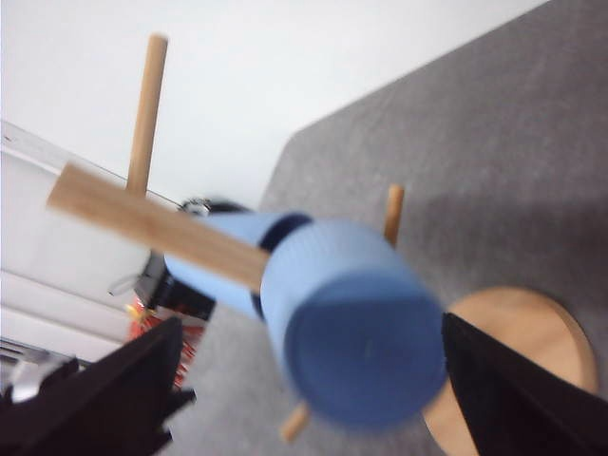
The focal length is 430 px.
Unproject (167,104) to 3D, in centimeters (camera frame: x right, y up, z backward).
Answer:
(-38.1, 32.1, -113.6)

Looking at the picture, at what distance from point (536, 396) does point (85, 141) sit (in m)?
1.923

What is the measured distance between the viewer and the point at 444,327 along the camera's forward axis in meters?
0.122

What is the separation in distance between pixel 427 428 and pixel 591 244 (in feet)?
0.668

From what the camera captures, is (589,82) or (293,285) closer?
(293,285)

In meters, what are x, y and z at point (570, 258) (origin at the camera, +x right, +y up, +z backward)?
(0.202, -0.025, -0.339)

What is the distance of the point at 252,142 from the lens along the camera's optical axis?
1148 mm

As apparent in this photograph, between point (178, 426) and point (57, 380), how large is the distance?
0.460m

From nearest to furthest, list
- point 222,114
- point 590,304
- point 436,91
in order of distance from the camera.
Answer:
point 590,304
point 436,91
point 222,114

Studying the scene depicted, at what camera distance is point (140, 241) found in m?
0.216

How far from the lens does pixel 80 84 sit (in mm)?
1235

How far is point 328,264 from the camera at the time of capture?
15.9 centimetres

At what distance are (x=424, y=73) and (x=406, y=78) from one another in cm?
4.3

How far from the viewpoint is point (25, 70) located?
4.262 ft

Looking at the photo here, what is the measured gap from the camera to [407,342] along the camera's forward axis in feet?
0.492

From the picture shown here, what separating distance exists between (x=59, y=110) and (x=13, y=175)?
573mm

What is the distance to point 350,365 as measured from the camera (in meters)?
0.150

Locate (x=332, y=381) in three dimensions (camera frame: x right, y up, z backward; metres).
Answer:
(0.007, -0.054, -0.149)

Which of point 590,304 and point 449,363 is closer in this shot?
point 449,363

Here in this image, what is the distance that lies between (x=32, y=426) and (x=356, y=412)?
0.340 feet

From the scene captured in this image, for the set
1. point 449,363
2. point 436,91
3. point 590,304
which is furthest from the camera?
point 436,91

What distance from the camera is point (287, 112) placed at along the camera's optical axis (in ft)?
3.098

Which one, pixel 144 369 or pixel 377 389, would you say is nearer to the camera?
pixel 144 369
